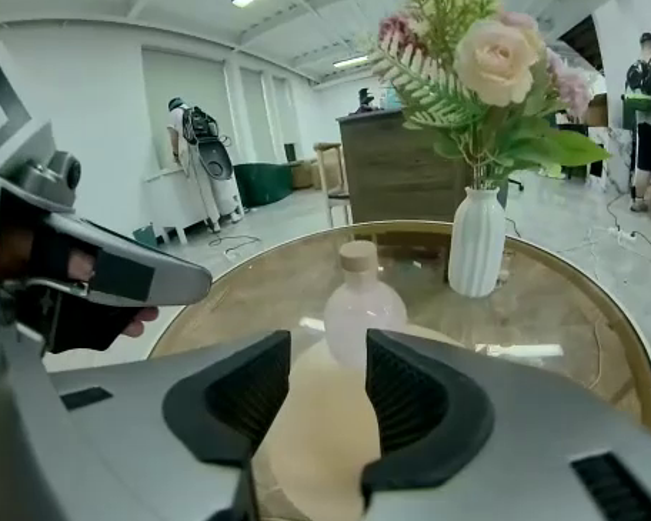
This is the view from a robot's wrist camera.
Between pixel 284,42 and pixel 284,62, which is nearer the lens?
=> pixel 284,42
which is deeper pixel 220,261 or pixel 182,223
=> pixel 182,223
How far back from the lens is pixel 281,87 (m)? Leave out the unit.
=> 3.62
Please tell me the depth of pixel 310,257 as seen from the camera. I need it in m. Leave out the unit.
=> 0.48
In this photo, does pixel 183,187 lie less than 1.3 m from the point the shot was taken from?
=> no
If you stretched a string from pixel 284,62 straight to pixel 183,187, how long would it be (m)? Leave out the unit.
=> 3.56
